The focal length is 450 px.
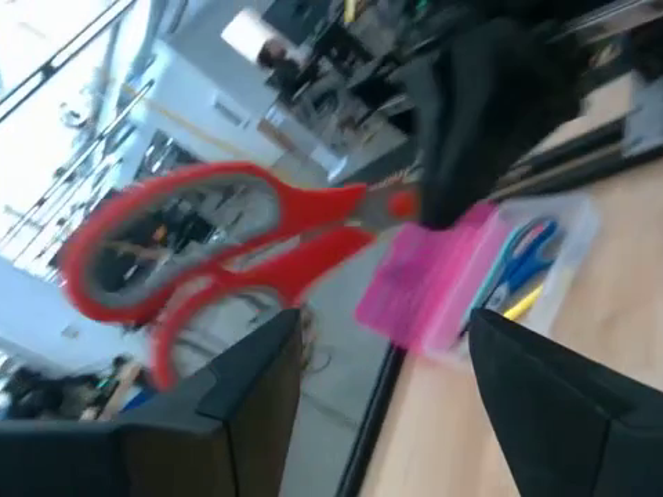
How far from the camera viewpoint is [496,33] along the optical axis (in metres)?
0.164

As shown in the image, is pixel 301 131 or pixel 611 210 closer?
pixel 611 210

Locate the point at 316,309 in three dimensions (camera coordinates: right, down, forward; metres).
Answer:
(-0.097, 0.422, 3.081)

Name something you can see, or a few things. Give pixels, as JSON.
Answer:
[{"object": "pivot", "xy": [401, 207]}]

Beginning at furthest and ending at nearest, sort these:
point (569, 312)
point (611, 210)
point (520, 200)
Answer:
1. point (520, 200)
2. point (611, 210)
3. point (569, 312)

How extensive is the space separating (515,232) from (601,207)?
0.096 meters

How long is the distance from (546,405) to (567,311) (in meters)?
0.405

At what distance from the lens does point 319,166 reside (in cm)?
492.3

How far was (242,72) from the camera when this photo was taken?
4914 millimetres

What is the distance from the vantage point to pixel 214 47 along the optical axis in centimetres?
483.3

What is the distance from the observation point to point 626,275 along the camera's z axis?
1.295 feet

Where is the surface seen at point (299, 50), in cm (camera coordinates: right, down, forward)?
(-31.9, -196.3, 444.5)

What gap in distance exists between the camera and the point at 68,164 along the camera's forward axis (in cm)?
413.2

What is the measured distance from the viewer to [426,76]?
196mm

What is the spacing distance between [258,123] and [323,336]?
3.005 m

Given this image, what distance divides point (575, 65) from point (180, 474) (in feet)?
0.636

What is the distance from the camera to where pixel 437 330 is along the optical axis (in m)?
0.520
